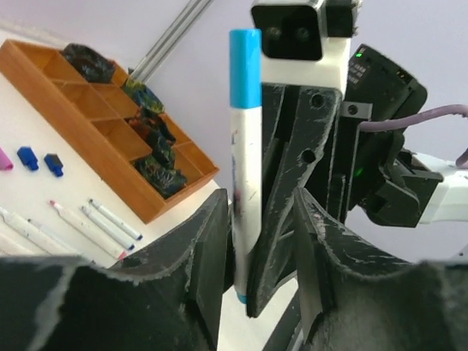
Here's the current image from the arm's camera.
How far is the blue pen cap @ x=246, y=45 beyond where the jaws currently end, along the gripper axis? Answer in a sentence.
The remaining forward travel before the fingers are even with the blue pen cap @ x=246, y=45 is 1.2 in.
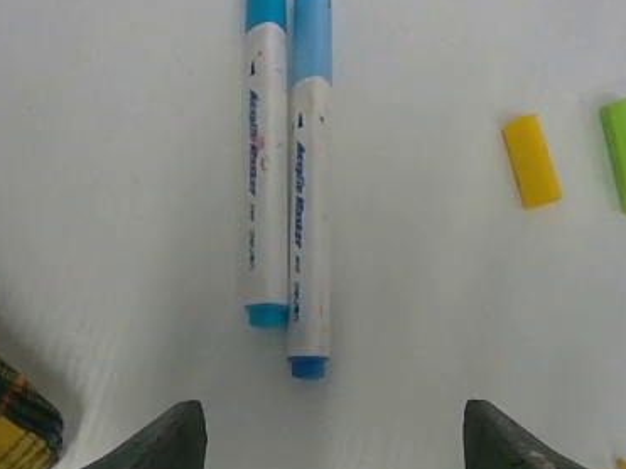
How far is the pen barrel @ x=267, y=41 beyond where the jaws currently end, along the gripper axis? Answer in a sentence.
The remaining forward travel before the fingers are even with the pen barrel @ x=267, y=41 is 4.6 in.
